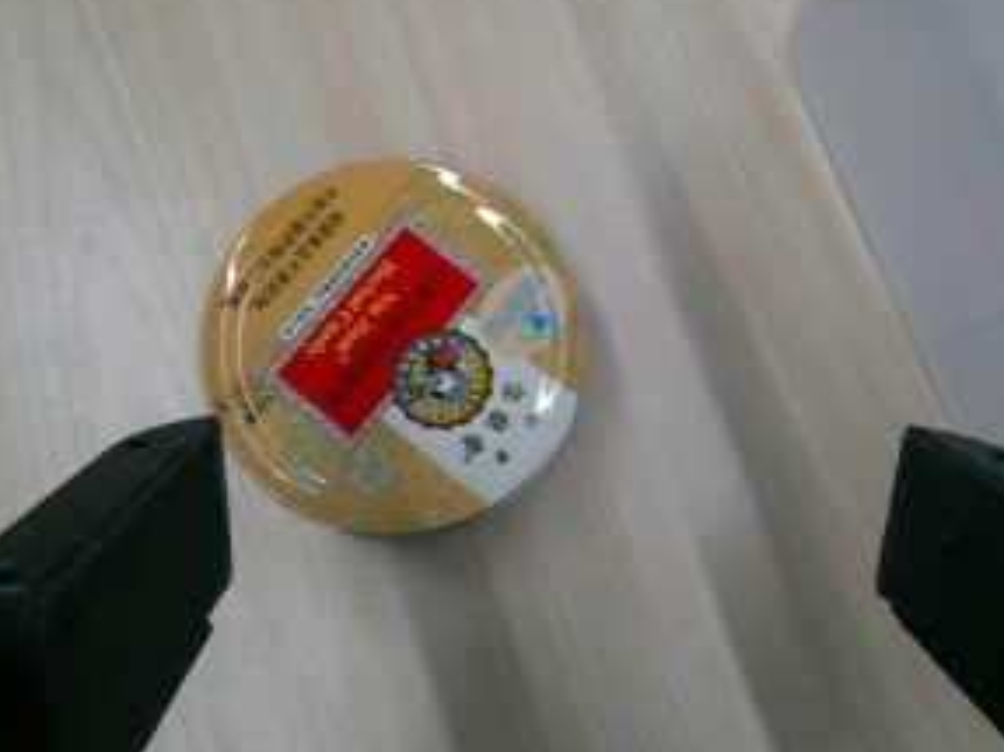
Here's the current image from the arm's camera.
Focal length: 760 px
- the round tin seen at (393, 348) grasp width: 69 millimeters
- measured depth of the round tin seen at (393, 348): 138 millimeters
